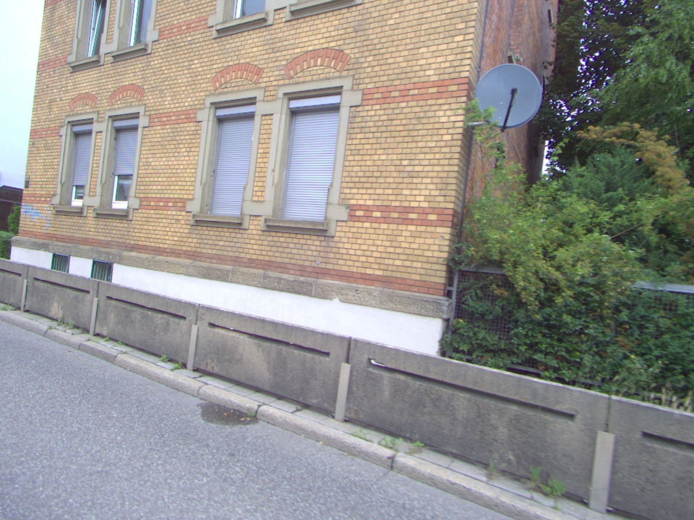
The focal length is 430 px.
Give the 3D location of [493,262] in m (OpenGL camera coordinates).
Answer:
(1.81, -0.03, -5.43)

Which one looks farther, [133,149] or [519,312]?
[133,149]

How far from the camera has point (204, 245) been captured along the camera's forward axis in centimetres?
754

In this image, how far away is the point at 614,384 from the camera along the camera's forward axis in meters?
4.67

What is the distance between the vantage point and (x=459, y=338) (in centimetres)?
549

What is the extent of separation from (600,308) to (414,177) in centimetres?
262

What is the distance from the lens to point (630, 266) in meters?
4.75

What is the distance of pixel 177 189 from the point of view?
7.99m

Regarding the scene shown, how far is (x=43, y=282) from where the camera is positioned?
6917 mm

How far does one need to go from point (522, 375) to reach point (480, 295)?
1.12 metres

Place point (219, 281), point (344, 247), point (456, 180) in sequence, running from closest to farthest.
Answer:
1. point (456, 180)
2. point (344, 247)
3. point (219, 281)

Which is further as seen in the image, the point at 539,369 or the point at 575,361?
the point at 539,369

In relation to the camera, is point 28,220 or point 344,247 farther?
point 28,220

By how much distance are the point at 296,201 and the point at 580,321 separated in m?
4.27

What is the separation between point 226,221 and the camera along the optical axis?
23.7 ft

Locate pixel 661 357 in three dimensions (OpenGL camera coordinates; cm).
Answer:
(318, -95, -453)

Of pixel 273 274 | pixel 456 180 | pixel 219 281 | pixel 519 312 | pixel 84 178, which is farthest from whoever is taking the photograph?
pixel 84 178

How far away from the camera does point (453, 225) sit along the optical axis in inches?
218

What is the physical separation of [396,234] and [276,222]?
1.97 m

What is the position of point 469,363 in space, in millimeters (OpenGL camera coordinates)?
(1540, -1269, -5496)

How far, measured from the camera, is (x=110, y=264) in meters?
8.90

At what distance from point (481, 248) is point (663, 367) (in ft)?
7.75

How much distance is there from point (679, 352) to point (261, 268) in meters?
5.35
